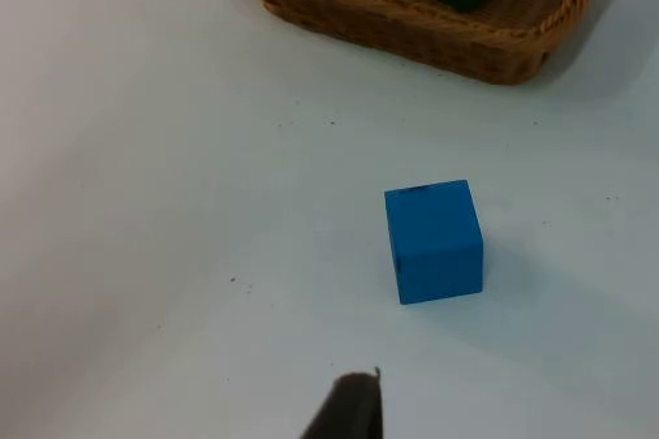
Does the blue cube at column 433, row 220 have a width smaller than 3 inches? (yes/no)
Yes
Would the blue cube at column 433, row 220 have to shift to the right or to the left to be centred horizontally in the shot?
Left
